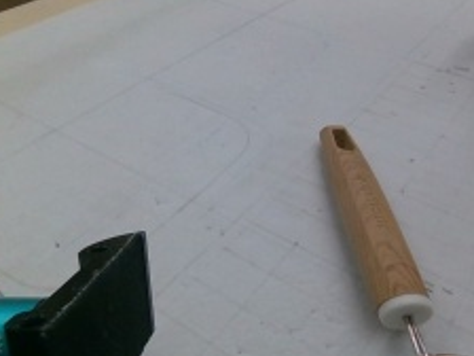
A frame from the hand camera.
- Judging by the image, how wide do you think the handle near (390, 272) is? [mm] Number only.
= 20
